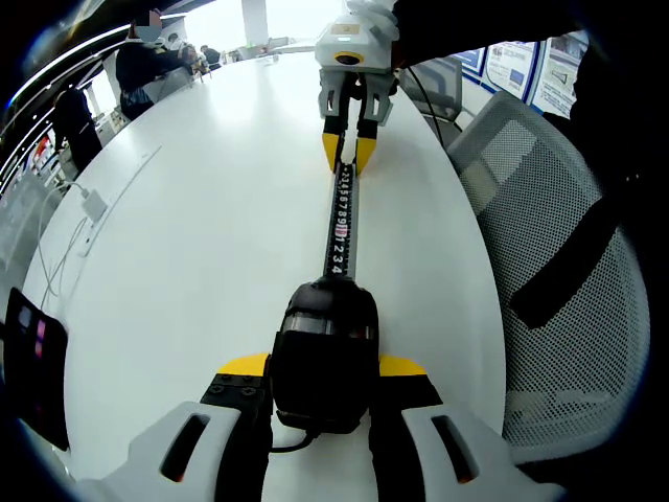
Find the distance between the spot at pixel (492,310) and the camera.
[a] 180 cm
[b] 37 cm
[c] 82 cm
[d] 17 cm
d
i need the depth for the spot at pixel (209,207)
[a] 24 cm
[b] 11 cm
a
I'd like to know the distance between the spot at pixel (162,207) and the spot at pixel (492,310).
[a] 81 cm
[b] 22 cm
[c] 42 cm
c
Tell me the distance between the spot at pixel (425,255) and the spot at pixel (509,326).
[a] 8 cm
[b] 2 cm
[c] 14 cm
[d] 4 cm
c
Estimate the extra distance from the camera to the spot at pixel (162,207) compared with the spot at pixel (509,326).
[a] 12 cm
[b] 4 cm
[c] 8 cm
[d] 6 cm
d
